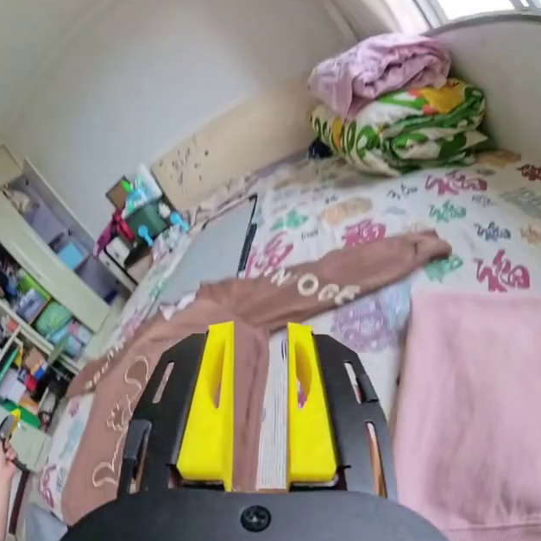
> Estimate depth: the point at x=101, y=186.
225.3 centimeters.
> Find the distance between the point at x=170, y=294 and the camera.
98.0 centimeters.
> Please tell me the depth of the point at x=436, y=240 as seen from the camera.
49.3 centimeters.
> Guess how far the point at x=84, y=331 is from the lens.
227.0 centimeters.
